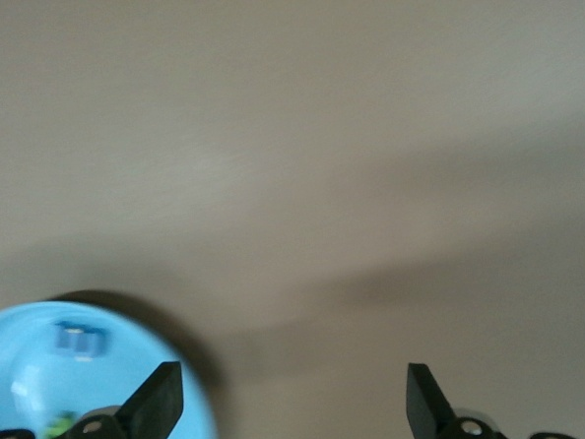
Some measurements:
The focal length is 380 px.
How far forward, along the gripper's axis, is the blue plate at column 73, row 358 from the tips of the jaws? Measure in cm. Approximately 11.7 cm
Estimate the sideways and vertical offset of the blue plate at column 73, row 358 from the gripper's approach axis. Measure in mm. 174 mm to the left, 37 mm down
